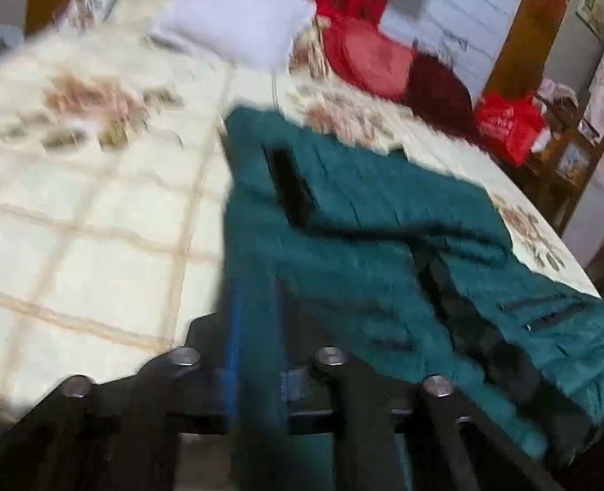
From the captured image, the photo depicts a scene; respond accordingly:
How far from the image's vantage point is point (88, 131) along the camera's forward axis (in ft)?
1.278

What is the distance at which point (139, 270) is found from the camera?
28.5 cm

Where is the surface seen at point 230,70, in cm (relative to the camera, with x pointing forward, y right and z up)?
(76.5, -16.6, 42.2)

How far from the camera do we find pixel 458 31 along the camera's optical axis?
49.32 inches

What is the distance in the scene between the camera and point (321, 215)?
316mm

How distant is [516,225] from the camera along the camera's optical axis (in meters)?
0.735

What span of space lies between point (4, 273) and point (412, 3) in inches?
61.41

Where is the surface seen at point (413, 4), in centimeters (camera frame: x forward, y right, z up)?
(115.7, 50.2, 96.6)

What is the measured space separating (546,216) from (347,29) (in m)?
1.271

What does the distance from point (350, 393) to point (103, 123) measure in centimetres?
49.0

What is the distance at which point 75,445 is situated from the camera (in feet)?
0.166

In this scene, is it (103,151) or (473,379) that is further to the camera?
(103,151)

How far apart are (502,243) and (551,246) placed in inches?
19.75

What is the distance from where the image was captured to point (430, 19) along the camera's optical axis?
121.0 cm

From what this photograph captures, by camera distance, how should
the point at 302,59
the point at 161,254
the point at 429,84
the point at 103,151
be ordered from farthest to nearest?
the point at 429,84, the point at 302,59, the point at 103,151, the point at 161,254

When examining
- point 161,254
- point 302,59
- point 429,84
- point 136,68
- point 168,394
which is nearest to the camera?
point 168,394

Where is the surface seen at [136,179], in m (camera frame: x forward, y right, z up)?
(0.364, -0.187, 0.073)

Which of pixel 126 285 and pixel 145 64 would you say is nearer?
pixel 126 285

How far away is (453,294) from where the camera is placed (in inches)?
13.20

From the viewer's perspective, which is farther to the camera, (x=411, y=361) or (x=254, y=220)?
(x=254, y=220)

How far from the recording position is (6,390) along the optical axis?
0.161 m

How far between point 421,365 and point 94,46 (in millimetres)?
873

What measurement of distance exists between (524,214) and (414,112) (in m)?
0.611
